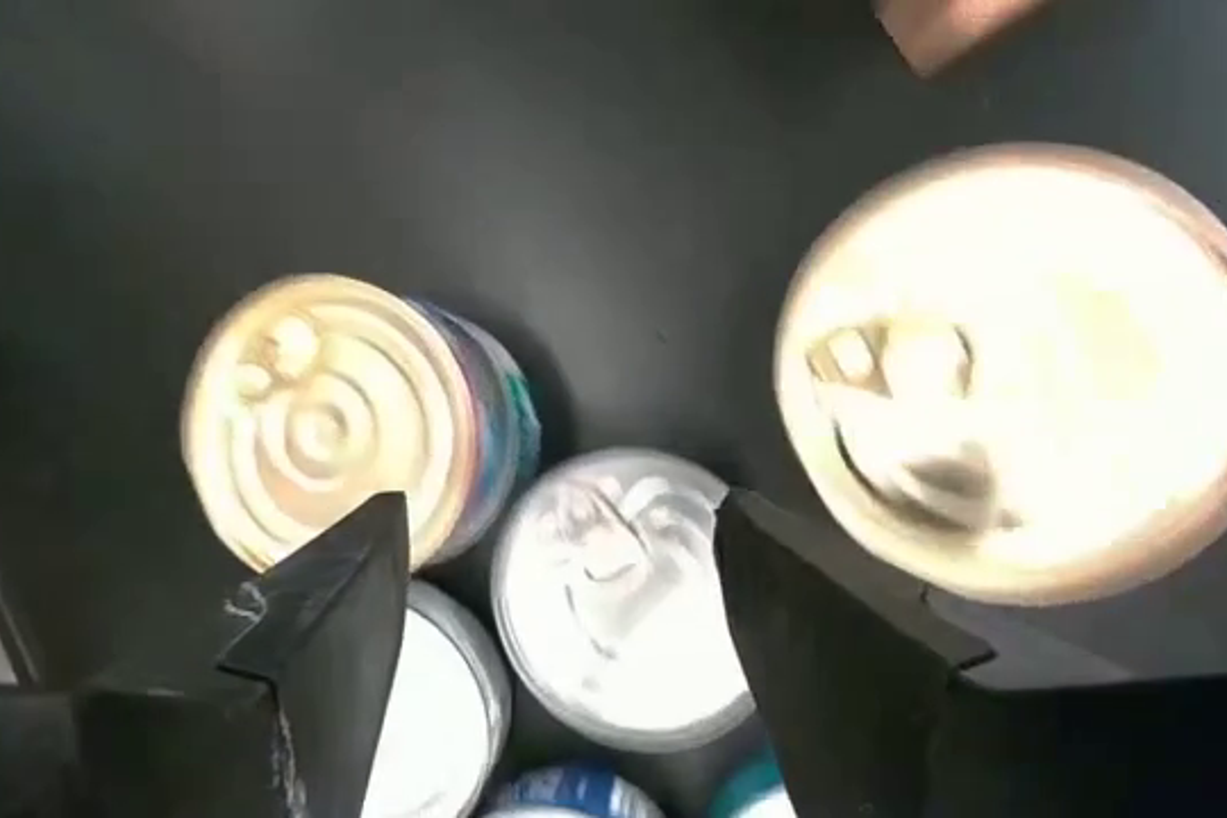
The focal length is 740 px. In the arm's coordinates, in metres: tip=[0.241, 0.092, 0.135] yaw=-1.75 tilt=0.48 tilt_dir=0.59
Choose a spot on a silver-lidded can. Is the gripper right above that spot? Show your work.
Silver-lidded can: at (614, 594)
Spot straight below the gripper: (669, 462)
Offset right in the picture: about -0.015 m
Offset up in the picture: about -0.039 m
Picture right, in the arm's axes = (cos(yaw), sin(yaw)) = (cos(-1.75), sin(-1.75)) = (-0.178, -0.984)
Picture up, in the arm's axes = (-sin(yaw), cos(yaw)) = (0.984, -0.178)
Move = offset right * picture right + offset up * picture up = -0.015 * (-0.178, -0.984) + (-0.039) * (0.984, -0.178) = (-0.036, 0.022) m
Goal = tip + move = (0.241, 0.092) + (-0.036, 0.022) = (0.205, 0.114) m
Length of the move = sqrt((-0.036)^2 + 0.022^2) = 0.042 m
Lined up (within 0.02 m)? 0.042 >= 0.02, so no
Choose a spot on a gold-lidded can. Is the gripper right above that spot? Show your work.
Gold-lidded can: at (330, 432)
Spot straight below the gripper: (669, 462)
Offset right in the picture: about -0.085 m
Offset up in the picture: about 0.008 m
Picture right, in the arm's axes = (cos(yaw), sin(yaw)) = (cos(-1.75), sin(-1.75)) = (-0.178, -0.984)
Picture up, in the arm's axes = (-sin(yaw), cos(yaw)) = (0.984, -0.178)
Move = offset right * picture right + offset up * picture up = -0.085 * (-0.178, -0.984) + 0.008 * (0.984, -0.178) = (0.023, 0.082) m
Goal = tip + move = (0.241, 0.092) + (0.023, 0.082) = (0.264, 0.174) m
Length of the move = sqrt(0.023^2 + 0.082^2) = 0.085 m
Lined up (within 0.02 m)? 0.085 >= 0.02, so no
